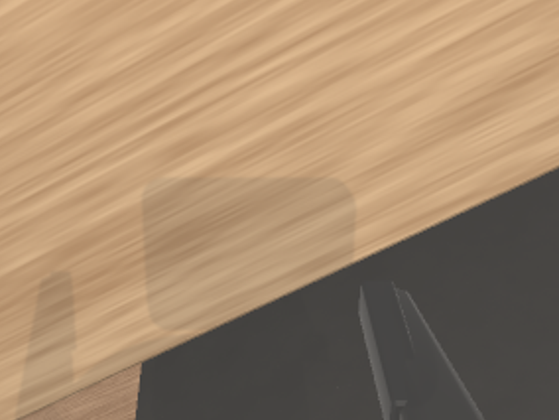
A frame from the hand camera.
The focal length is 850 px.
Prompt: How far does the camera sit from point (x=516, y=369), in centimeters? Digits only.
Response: 66.3

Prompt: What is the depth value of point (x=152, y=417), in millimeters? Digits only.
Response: 833

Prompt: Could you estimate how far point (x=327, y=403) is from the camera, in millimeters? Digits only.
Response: 732

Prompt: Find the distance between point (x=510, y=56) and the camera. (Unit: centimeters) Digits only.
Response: 21.3

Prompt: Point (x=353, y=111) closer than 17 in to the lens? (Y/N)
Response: Y

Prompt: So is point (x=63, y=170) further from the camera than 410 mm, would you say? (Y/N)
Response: N

